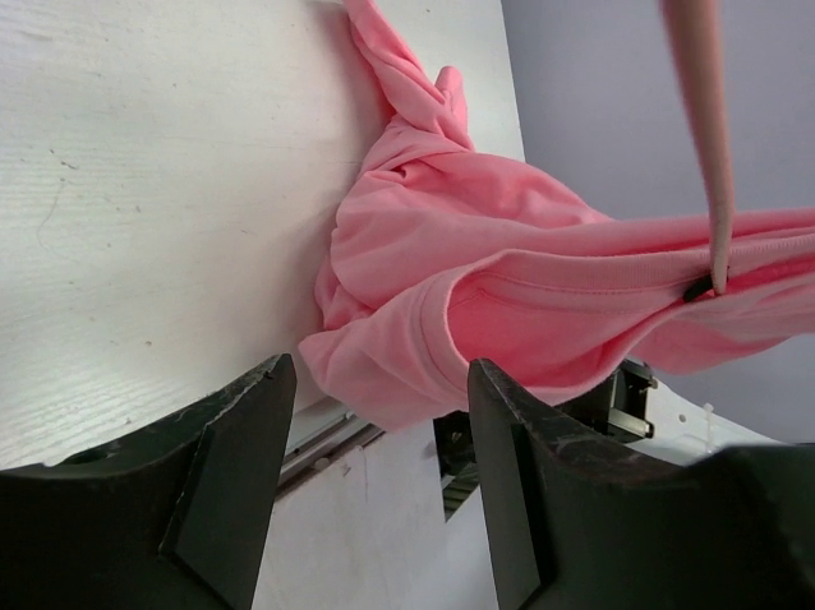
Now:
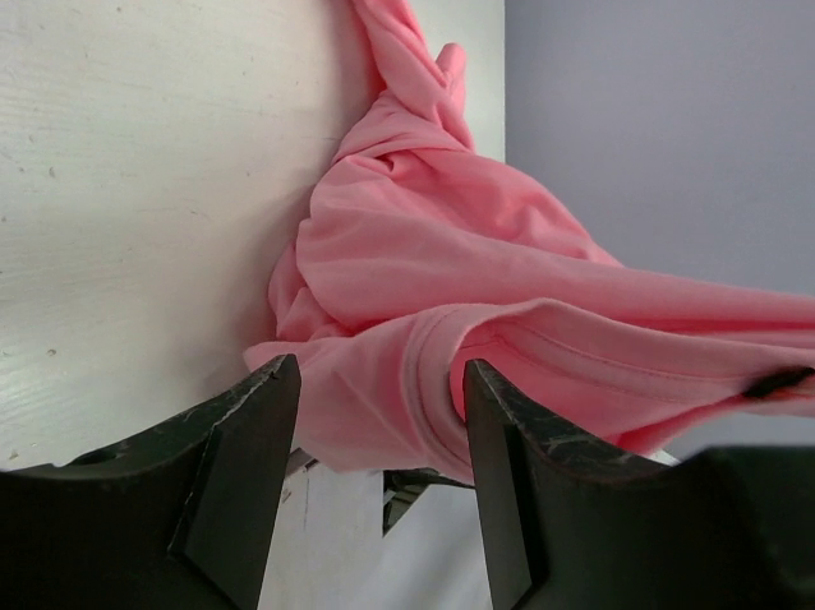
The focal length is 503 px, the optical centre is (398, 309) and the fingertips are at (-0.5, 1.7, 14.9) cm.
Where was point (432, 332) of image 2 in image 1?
[427, 295]
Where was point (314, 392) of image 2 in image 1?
[348, 365]
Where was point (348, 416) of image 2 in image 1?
[375, 380]
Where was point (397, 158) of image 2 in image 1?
[409, 167]
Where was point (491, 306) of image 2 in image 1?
[470, 264]
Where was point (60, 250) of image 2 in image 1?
[147, 266]
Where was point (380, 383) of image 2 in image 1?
[391, 347]
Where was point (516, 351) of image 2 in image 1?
[496, 298]
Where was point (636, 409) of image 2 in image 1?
[595, 325]
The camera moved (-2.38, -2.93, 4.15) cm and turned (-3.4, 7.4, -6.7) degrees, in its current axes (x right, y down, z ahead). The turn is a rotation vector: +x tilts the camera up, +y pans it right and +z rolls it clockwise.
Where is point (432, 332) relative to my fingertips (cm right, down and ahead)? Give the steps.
Match in image 1: (427, 295)
Lens distortion: small
Without the rotation = (427, 295) rotated by (3.4, -7.4, 6.7) degrees = (365, 265)
Disparity in x = 365 - 432 = -67 px
Pixels from centre = 365 - 398 = -33 px
Depth = (focal length · move right - pixels from centre · move ahead) / disparity = (503 · (-2.38) - (-33) · 4.15) / (-67) = (-1197.14 - (-136.95)) / (-67) = -1060.19 / (-67) = 15.8 cm
Right of the camera = (x - centre x) · depth / focal length = (432 - 398) · 15.8 / 503 = 1.1 cm
Down from the camera = (y - centre y) · depth / focal length = (332 - 309) · 15.8 / 503 = 0.7 cm
Offset = (right, down, depth) - fingertips = (1.1, 0.7, 15.8) - (-0.5, 1.7, 14.9) = (1.6, -1.0, 0.9) cm
Between the fingers? maybe
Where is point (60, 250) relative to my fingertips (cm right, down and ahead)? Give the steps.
Match in image 1: (147, 266)
Lens distortion: small
Without the rotation = (147, 266) rotated by (3.4, -7.4, 6.7) degrees = (66, 196)
Disparity in y = 196 - 250 = -54 px
Pixels from centre = 196 - 309 = -113 px
Depth = (focal length · move down - pixels from centre · move ahead) / disparity = (503 · (-2.93) - (-113) · 4.15) / (-54) = (-1473.79 - (-468.95)) / (-54) = -1004.84 / (-54) = 18.6 cm
Right of the camera ≈ -12.7 cm
Down from the camera ≈ -2.2 cm
Offset = (right, down, depth) - fingertips = (-12.7, -2.2, 18.6) - (-0.5, 1.7, 14.9) = (-12.2, -3.9, 3.7) cm
Between the fingers? no
